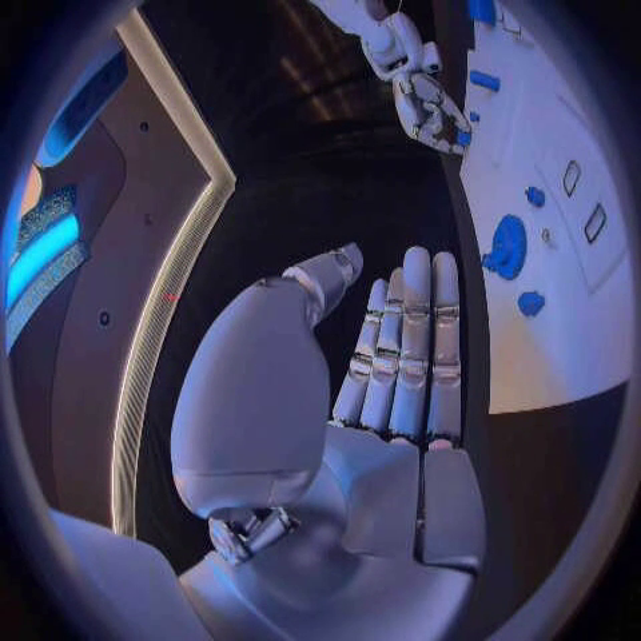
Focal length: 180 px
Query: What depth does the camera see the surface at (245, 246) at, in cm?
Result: 102.8 cm
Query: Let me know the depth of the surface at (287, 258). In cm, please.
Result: 86.7 cm
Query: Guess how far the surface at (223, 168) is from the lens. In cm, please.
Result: 136.6 cm
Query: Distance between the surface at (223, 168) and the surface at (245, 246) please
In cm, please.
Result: 102.0 cm
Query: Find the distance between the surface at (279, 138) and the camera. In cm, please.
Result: 117.4 cm
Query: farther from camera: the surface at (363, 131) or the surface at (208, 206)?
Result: the surface at (208, 206)
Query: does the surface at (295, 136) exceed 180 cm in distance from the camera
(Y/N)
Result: N
